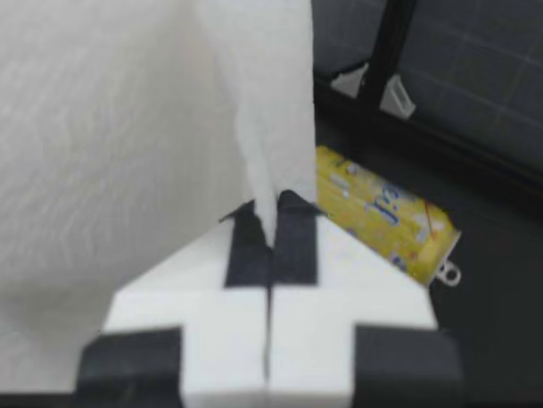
Question: Depth-wise, the surface at (x=511, y=303) or the surface at (x=415, y=180): which comes first?
Answer: The surface at (x=511, y=303).

Question: Looking at this photo, what's the depth of the surface at (x=476, y=256)?
Answer: 44.9 cm.

Question: 32 cm — is the surface at (x=487, y=270) closer than that to the camera?
Answer: Nope.

Question: What depth would a depth sensor at the camera report for the surface at (x=486, y=239)?
Answer: 46.4 cm.

Question: please estimate depth for the surface at (x=533, y=290)
Answer: 43.0 cm.

Question: What depth does the camera see the surface at (x=462, y=214) at?
Answer: 48.5 cm.

Question: Estimate how far the surface at (x=533, y=290) lies from the surface at (x=511, y=303) in the physical scene.
Answer: 2.5 cm.

